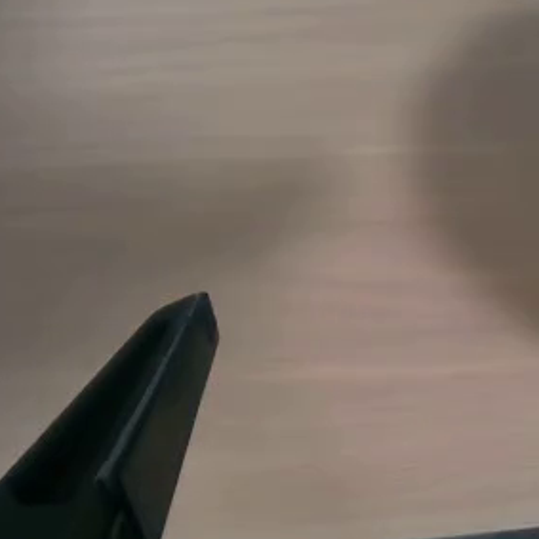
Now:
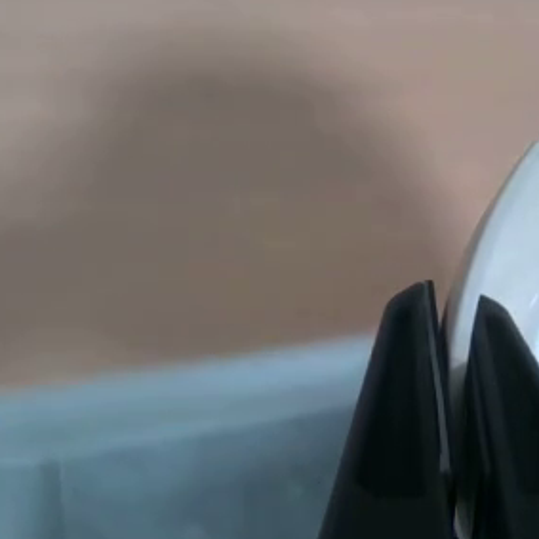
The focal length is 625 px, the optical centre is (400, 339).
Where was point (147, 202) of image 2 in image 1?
[410, 368]
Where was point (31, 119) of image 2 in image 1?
[302, 279]
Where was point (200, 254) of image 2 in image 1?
[461, 425]
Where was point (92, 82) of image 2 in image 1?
[361, 239]
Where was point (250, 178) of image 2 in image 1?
[514, 341]
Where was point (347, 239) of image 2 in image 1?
out of view
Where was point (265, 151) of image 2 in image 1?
[531, 311]
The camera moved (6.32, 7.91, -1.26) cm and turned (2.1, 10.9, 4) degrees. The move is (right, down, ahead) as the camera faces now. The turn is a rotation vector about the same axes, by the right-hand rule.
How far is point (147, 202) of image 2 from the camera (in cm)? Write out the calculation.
Same point in image 1: (410, 368)
Lens distortion: small
Without the rotation = (410, 368) rotated by (-2.1, -10.9, -4) degrees = (293, 395)
Shift in y = 395 - 202 = 193 px
Pixels from centre = 395 - 339 = 56 px
Depth = (focal length · move down - pixels from centre · move ahead) / shift = (625 · 7.91 - 56 · (-1.26)) / 193 = (4943.75 - (-70.56)) / 193 = 5014.31 / 193 = 26.0 cm
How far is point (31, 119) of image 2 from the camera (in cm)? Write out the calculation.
Same point in image 1: (302, 279)
Lens distortion: small
Without the rotation = (302, 279) rotated by (-2.1, -10.9, -4) degrees = (172, 311)
Shift in y = 311 - 119 = 192 px
Pixels from centre = 311 - 339 = -28 px
Depth = (focal length · move down - pixels from centre · move ahead) / shift = (625 · 7.91 - (-28) · (-1.26)) / 192 = (4943.75 - 35.28) / 192 = 4908.47 / 192 = 25.6 cm
